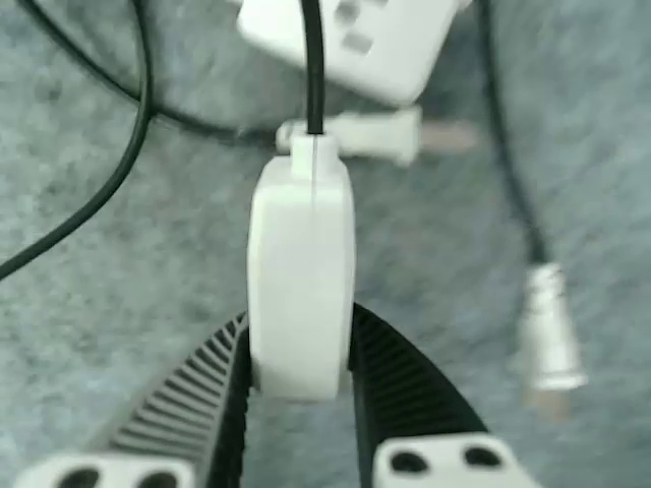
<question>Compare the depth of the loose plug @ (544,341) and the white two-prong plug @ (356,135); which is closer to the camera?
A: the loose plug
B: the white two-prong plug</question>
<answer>B</answer>
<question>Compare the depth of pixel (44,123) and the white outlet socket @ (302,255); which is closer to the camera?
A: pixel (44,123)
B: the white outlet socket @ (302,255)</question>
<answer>B</answer>
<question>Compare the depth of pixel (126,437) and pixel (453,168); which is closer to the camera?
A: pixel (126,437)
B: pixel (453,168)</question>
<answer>A</answer>
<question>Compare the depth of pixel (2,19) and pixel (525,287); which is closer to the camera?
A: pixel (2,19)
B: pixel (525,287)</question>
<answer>A</answer>
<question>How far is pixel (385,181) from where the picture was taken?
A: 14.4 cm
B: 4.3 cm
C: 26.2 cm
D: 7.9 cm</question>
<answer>A</answer>
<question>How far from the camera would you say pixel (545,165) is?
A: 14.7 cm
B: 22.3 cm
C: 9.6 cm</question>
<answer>A</answer>
